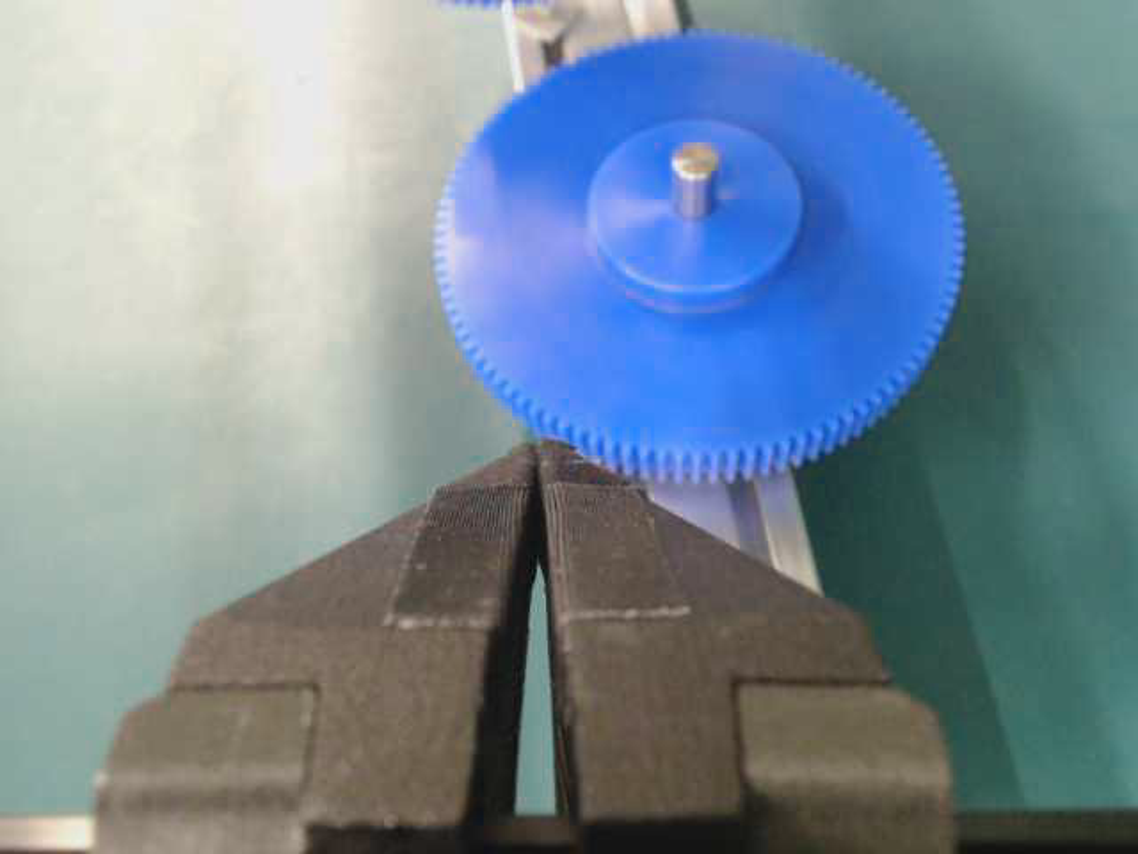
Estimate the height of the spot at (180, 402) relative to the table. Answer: It's 0.0 cm up.
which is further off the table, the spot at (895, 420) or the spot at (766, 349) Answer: The spot at (766, 349) is higher.
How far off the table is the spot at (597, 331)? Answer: Its height is 5.3 cm.
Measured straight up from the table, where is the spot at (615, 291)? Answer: Its height is 5.3 cm.
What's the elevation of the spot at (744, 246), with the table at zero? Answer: Its height is 6.2 cm.
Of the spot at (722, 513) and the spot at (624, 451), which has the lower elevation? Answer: It's the spot at (722, 513).
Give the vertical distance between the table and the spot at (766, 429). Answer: Its height is 5.1 cm.
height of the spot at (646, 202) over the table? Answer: Its height is 6.3 cm.
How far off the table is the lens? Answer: It's 33.2 cm up.
